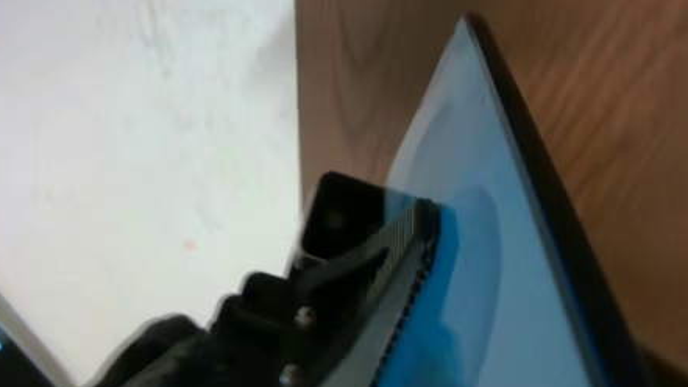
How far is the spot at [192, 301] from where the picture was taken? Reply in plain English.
Approximately 709 mm.

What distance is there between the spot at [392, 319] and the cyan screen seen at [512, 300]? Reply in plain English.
Straight line: 43 mm.

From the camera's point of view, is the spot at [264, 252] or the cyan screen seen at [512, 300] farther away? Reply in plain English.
The spot at [264, 252], by depth.

